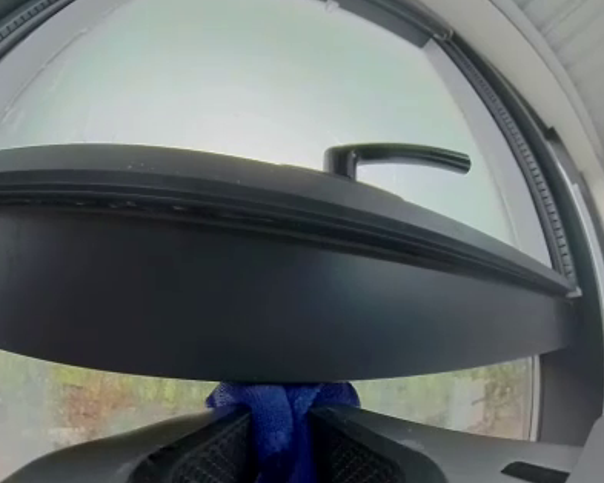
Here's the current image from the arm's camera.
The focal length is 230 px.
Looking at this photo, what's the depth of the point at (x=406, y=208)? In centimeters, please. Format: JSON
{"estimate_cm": 11.6}
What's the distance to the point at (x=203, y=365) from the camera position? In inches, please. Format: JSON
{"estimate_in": 3.0}
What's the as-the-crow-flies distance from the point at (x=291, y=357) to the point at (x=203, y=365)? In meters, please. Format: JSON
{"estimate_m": 0.035}
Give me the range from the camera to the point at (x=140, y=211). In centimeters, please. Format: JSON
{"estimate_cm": 7.1}
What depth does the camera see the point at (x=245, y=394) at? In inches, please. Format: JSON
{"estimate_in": 3.1}
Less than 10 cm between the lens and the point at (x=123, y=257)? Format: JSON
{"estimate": true}
